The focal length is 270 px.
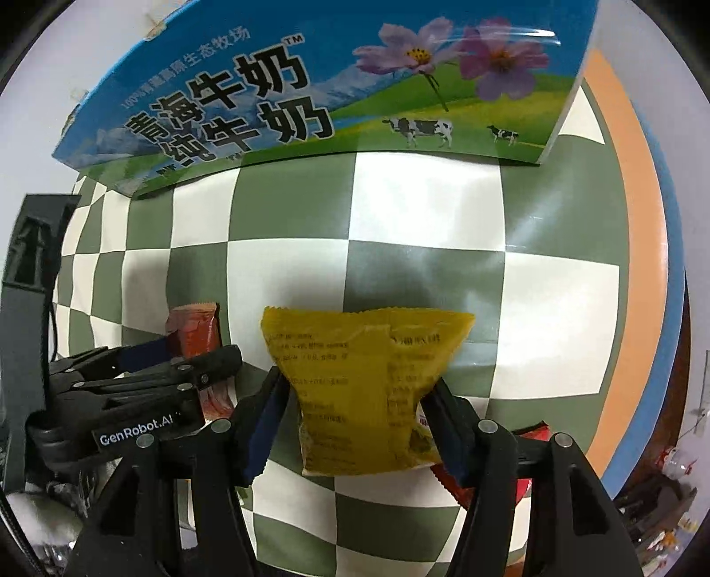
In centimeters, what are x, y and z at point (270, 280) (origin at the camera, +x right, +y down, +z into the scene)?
(-4.9, -1.2, 16.0)

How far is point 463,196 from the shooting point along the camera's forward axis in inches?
5.10

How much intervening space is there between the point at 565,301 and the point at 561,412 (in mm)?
64

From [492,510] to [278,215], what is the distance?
0.173 meters

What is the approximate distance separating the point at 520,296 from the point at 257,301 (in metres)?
0.150

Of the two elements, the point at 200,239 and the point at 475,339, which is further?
the point at 200,239

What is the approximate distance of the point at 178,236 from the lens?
0.184m

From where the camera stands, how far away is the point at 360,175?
145mm

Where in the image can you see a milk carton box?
(311, 89)

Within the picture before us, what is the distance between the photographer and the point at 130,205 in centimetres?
20.7

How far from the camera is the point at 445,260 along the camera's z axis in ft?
0.436

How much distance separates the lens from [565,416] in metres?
0.113

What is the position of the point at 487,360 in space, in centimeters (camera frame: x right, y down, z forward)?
(6.9, 3.1, 12.7)

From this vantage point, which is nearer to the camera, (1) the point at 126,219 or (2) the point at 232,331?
(2) the point at 232,331

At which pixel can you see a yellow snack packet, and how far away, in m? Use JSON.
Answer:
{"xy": [364, 382], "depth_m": 0.089}

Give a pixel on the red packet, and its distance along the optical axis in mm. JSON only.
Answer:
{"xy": [195, 333], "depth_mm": 148}

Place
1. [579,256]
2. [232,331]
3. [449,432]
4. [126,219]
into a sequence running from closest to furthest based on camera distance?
[449,432], [579,256], [232,331], [126,219]

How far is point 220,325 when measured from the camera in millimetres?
168

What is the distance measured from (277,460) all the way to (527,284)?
7.25 inches

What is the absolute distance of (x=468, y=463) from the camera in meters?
0.064
